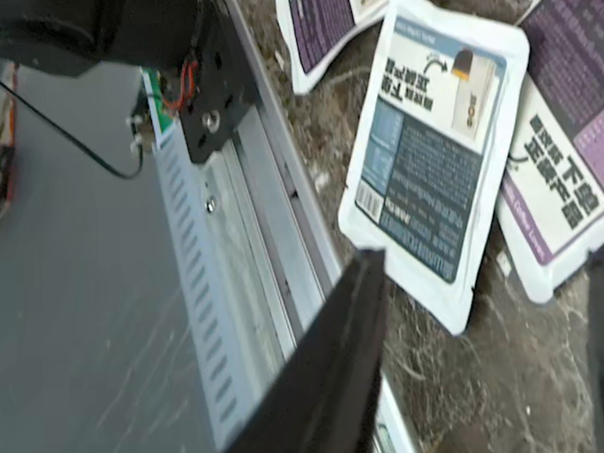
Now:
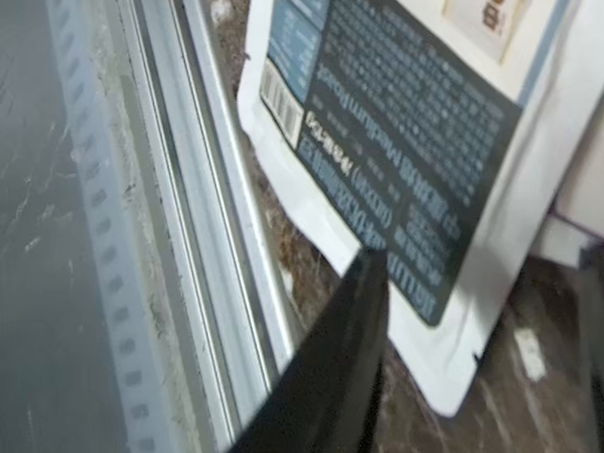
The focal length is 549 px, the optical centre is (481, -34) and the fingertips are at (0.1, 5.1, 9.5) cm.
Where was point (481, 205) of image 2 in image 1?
[470, 207]
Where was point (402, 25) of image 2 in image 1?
[434, 137]
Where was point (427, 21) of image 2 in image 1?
[445, 132]
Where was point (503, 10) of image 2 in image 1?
[474, 119]
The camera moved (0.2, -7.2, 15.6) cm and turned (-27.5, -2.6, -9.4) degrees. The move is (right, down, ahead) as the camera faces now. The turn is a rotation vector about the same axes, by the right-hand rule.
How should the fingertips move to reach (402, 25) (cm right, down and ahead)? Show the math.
Match in image 1: (434, 137)
Lens distortion: small, but non-square pixels can throw off triangulation
Estimated depth ≈ 11.5 cm
Right of the camera = (x − centre x) × depth ÷ focal length = (402 − 481) × 11.5 ÷ 549 = -1.7 cm
Down from the camera = (y − centre y) × depth ÷ focal length = (25 − (-34)) × 11.5 ÷ 549 = 1.2 cm
From the fingertips = (right, down, depth) − fingertips = (-1.7, 1.2, 11.5) − (0.1, 5.1, 9.5) = (-1.8, -3.9, 2.0) cm
Between the fingers? no
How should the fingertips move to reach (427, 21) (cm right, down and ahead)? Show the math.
Match in image 1: (445, 132)
Lens distortion: small, but non-square pixels can throw off triangulation
Estimated depth ≈ 11.1 cm
Right of the camera = (x − centre x) × depth ÷ focal length = (427 − 481) × 11.1 ÷ 549 = -1.1 cm
Down from the camera = (y − centre y) × depth ÷ focal length = (21 − (-34)) × 11.1 ÷ 549 = 1.1 cm
From the fingertips = (right, down, depth) − fingertips = (-1.1, 1.1, 11.1) − (0.1, 5.1, 9.5) = (-1.2, -4.0, 1.6) cm
Between the fingers? no
